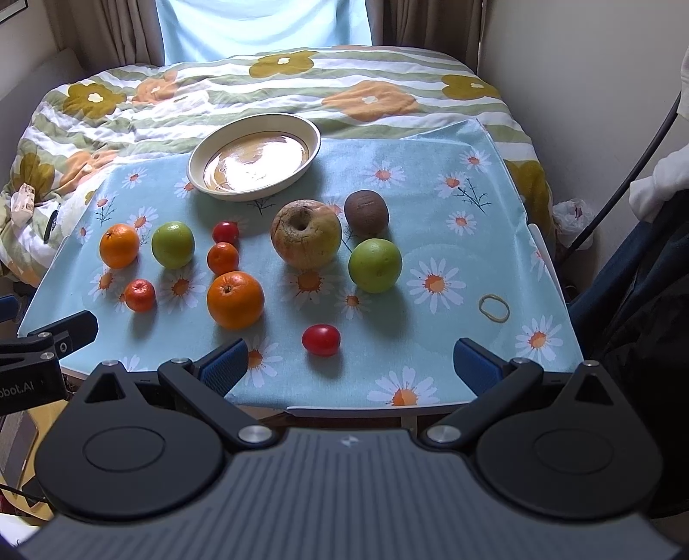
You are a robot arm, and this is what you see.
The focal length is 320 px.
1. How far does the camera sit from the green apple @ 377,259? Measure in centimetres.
about 30.0cm
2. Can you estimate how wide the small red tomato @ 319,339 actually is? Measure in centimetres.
about 3.5cm
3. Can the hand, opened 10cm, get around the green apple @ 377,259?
yes
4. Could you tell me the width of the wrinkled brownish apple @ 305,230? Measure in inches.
about 2.8in
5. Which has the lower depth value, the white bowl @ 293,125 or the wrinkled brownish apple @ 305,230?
the wrinkled brownish apple
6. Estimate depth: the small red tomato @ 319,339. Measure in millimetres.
about 282mm
